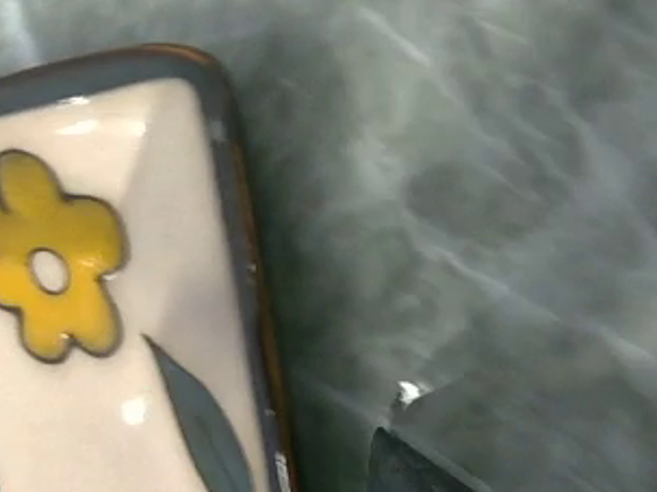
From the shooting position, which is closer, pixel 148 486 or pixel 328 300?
pixel 328 300

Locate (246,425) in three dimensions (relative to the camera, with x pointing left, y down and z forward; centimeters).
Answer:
(1.5, 3.3, 15.2)

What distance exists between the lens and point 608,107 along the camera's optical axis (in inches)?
4.77

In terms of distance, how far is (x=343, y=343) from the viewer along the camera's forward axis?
15.0 cm

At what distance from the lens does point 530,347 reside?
13.3 centimetres

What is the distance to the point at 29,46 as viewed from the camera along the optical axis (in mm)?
175

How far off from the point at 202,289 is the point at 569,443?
6.5cm

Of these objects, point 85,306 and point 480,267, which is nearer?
point 480,267

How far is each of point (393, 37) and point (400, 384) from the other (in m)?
0.056

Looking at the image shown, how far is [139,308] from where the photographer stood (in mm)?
160

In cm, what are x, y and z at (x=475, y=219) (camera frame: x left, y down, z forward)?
(-2.2, -0.4, 13.4)

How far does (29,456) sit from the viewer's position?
0.628 feet

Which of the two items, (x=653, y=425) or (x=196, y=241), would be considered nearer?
(x=653, y=425)

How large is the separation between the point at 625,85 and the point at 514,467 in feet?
0.196

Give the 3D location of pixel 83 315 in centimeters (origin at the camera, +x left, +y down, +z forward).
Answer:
(5.0, 1.4, 16.9)

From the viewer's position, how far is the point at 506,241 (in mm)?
132

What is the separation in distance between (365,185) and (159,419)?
0.206ft

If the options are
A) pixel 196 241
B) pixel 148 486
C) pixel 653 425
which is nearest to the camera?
pixel 653 425

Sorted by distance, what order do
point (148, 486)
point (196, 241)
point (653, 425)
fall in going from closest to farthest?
point (653, 425) → point (196, 241) → point (148, 486)

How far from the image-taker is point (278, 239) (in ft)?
0.502

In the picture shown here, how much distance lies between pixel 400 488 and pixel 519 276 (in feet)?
0.120

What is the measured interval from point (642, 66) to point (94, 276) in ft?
0.332

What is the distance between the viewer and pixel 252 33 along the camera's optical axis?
14.6 cm
